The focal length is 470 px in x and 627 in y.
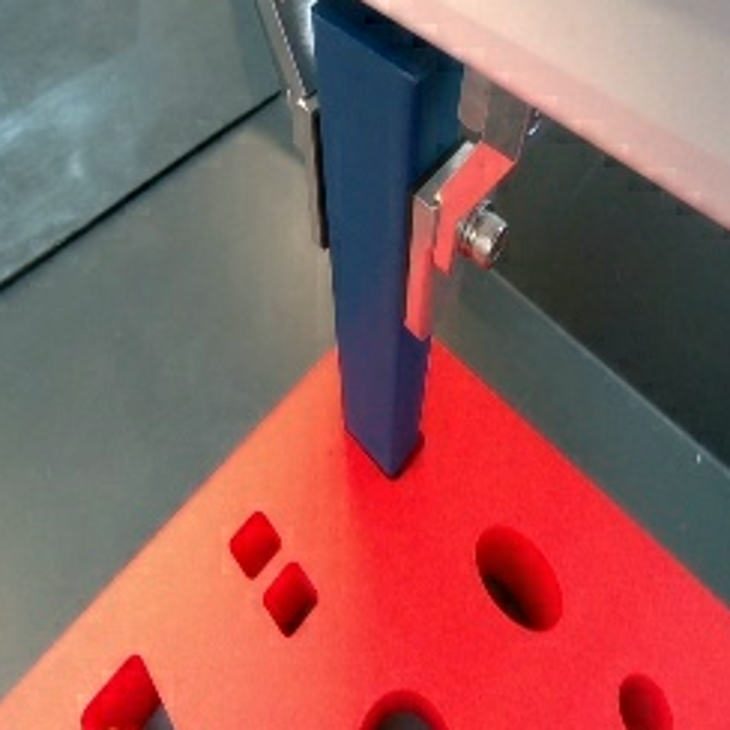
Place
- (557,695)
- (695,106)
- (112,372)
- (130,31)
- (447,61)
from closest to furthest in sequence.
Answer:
(695,106) < (447,61) < (557,695) < (112,372) < (130,31)

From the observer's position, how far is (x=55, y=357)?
31.8 centimetres

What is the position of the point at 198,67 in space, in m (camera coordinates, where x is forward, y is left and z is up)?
(0.413, 0.150, 0.201)

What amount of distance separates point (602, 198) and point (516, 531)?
15.3cm

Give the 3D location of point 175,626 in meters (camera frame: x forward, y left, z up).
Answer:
(0.189, 0.078, -0.080)

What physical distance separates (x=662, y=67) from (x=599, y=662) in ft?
0.547

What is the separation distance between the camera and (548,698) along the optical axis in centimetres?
17.1

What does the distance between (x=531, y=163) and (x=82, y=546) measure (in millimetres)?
310

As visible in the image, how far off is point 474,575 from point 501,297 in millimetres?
169

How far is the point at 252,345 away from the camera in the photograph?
12.35 inches

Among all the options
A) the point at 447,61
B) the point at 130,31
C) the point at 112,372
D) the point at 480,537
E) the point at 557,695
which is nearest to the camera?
the point at 447,61

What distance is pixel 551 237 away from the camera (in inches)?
11.43

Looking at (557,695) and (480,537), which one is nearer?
(557,695)

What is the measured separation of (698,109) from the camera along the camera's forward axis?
2.44 inches

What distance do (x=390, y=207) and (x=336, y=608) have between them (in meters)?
0.127

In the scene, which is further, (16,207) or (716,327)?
(16,207)

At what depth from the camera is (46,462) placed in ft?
0.927

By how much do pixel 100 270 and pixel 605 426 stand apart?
0.363 m

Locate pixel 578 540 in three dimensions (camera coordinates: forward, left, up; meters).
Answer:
(0.195, -0.089, -0.055)

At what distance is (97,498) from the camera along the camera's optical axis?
270 millimetres

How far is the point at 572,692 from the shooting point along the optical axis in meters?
0.171

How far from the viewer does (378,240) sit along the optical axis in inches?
5.10
